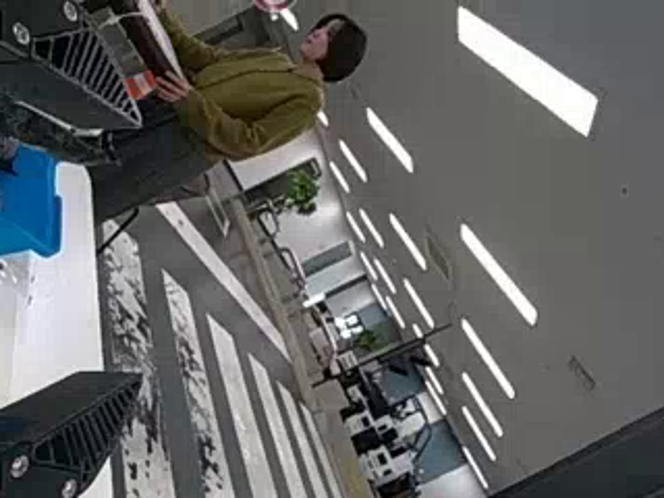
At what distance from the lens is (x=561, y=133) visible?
2.826 m

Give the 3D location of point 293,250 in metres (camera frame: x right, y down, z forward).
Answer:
(-0.705, 0.018, 8.125)

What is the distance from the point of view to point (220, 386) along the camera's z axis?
3.420 m

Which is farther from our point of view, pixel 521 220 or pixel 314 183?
pixel 314 183

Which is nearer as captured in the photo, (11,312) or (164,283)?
(11,312)

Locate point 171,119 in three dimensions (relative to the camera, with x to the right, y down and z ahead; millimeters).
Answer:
(-548, -442, 1496)

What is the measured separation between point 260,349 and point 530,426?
374.6 centimetres

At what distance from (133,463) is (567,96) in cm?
282.5

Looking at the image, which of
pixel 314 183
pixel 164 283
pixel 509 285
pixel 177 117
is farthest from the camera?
pixel 314 183

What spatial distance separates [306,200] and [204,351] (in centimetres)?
488.0

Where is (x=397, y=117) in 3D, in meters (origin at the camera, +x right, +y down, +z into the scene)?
(0.771, -1.576, 5.427)

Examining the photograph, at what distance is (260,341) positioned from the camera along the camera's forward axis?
5.526m

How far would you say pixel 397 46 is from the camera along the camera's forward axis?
4.574m

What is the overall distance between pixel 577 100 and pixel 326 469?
5101 mm

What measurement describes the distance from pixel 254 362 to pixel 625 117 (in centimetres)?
386.4

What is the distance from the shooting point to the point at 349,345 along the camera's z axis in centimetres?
827.9

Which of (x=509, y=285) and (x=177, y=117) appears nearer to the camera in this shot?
(x=177, y=117)

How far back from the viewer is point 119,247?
2.772 m

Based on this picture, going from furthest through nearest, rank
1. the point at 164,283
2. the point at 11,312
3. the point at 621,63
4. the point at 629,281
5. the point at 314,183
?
the point at 314,183 → the point at 164,283 → the point at 629,281 → the point at 621,63 → the point at 11,312

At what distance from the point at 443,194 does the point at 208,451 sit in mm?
3699

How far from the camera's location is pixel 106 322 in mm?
2201

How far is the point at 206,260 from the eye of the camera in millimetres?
4878

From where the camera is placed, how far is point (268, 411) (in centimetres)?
441.9
